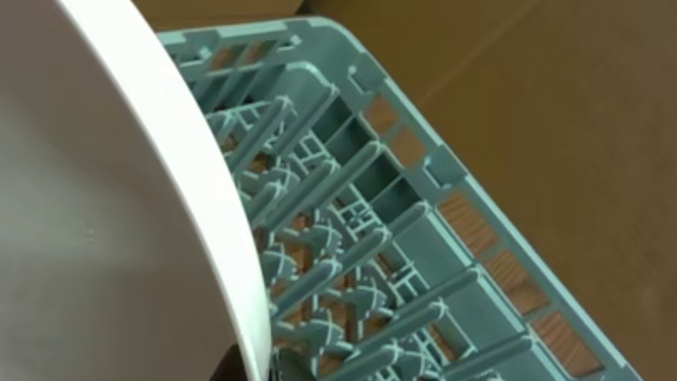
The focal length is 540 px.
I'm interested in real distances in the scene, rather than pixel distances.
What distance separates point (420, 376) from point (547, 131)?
0.270 metres

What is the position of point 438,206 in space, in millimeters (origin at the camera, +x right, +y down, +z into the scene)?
(75, 12, 430)

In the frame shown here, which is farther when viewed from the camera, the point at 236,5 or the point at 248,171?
the point at 236,5

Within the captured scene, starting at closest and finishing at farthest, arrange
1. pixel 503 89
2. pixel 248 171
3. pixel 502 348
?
1. pixel 502 348
2. pixel 248 171
3. pixel 503 89

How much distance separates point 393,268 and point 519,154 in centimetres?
19.2

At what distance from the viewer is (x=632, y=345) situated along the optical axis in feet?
1.768

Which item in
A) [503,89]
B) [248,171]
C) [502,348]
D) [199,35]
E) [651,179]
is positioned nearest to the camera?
[199,35]

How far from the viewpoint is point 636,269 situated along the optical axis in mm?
521

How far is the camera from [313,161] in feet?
1.472

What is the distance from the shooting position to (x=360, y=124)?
444 mm

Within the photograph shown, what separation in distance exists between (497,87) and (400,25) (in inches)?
4.84

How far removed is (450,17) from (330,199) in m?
0.258

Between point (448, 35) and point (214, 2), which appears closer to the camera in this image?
point (214, 2)

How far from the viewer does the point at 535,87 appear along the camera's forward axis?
53.1 centimetres

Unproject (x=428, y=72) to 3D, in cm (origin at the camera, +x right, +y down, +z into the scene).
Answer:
(9.2, -12.4, 58.7)

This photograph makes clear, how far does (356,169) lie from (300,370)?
307 millimetres

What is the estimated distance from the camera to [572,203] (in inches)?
21.19

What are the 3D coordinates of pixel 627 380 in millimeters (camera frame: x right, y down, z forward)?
(187, 124, 385)

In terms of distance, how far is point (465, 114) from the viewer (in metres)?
0.576

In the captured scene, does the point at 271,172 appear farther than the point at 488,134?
No

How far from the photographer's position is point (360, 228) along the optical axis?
0.437m

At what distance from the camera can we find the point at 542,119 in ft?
1.756

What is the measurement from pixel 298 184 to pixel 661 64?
12.31 inches
